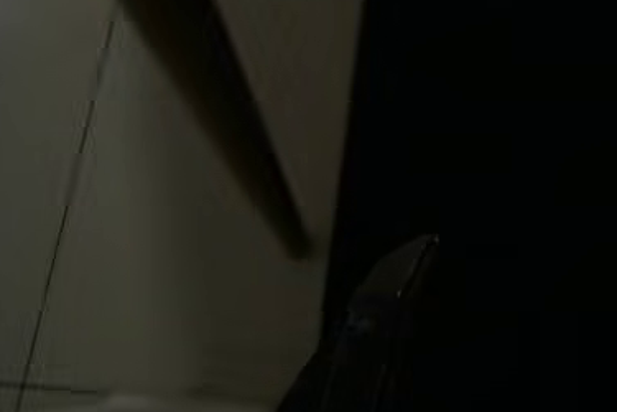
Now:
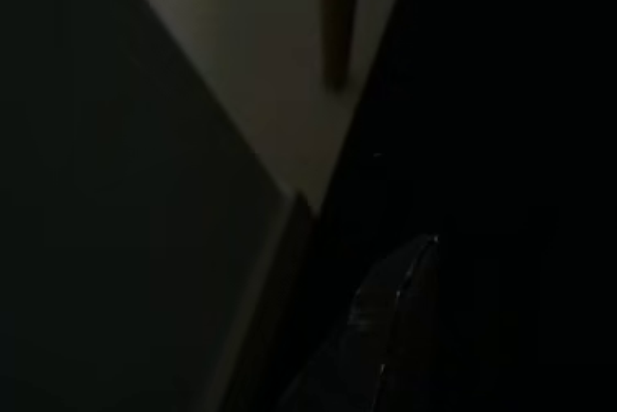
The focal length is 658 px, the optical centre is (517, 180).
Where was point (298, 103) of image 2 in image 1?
[265, 281]
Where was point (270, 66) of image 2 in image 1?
[230, 247]
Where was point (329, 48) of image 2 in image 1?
[278, 233]
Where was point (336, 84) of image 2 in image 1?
[300, 251]
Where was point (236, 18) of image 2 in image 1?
[185, 201]
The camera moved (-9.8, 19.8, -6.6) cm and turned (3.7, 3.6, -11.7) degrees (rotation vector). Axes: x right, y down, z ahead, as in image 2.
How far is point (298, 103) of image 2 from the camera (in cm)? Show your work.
Same point in image 1: (265, 281)
Lens distortion: small
Without the rotation = (265, 281) rotated by (-3.7, -3.6, 11.7) degrees = (193, 268)
Shift in y = 268 − 103 = 165 px
Pixels from centre = 268 − 180 = 88 px
Depth = (focal length × move down − pixels from centre × move ahead) ÷ shift = (658 × 19.8 − 88 × (-6.6)) ÷ 165 = (13028.4 − (-580.8)) ÷ 165 = 13609.2 ÷ 165 = 82.5 cm
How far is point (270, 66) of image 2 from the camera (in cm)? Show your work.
Same point in image 1: (230, 247)
Lens distortion: small
Without the rotation = (230, 247) rotated by (-3.7, -3.6, 11.7) degrees = (165, 226)
Shift in y = 226 − 66 = 160 px
Pixels from centre = 226 − 180 = 46 px
Depth = (focal length × move down − pixels from centre × move ahead) ÷ shift = (658 × 19.8 − 46 × (-6.6)) ÷ 160 = (13028.4 − (-303.6)) ÷ 160 = 13332 ÷ 160 = 83.3 cm
